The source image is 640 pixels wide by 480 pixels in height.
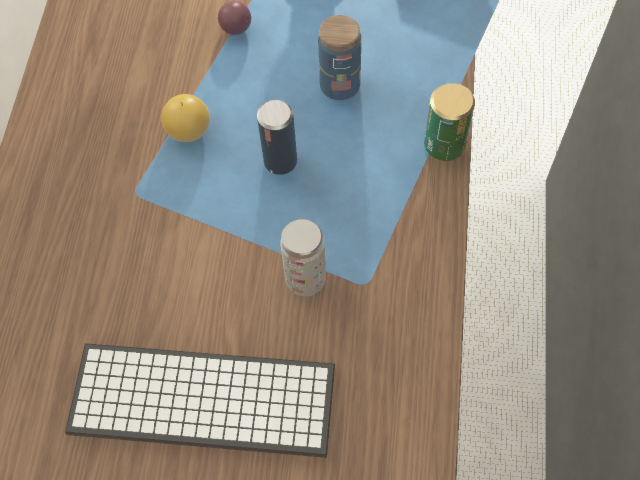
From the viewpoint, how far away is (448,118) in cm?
131.2

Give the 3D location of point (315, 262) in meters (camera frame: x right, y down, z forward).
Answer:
(-0.006, 0.031, 1.222)

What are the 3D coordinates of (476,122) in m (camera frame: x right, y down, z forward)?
(0.410, -0.308, 2.359)

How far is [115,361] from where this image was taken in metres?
1.264

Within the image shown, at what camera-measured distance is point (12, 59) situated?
1.468 meters

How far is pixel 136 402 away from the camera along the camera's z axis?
123.7cm

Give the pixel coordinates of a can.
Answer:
(277, 136)

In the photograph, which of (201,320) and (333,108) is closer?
(201,320)

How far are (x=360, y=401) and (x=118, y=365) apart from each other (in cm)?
34.2

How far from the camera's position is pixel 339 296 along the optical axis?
1.319m

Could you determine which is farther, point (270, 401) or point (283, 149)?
point (283, 149)

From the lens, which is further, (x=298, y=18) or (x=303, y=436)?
(x=298, y=18)

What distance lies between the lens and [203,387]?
4.092 feet

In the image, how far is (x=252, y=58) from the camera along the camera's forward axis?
1519mm

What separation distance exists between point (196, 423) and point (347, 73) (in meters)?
0.582

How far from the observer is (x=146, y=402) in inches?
48.67

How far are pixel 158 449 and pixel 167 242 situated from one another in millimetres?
315

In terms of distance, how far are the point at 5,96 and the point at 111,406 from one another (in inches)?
21.89

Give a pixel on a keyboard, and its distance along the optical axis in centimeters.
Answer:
[203,400], 123.6 centimeters
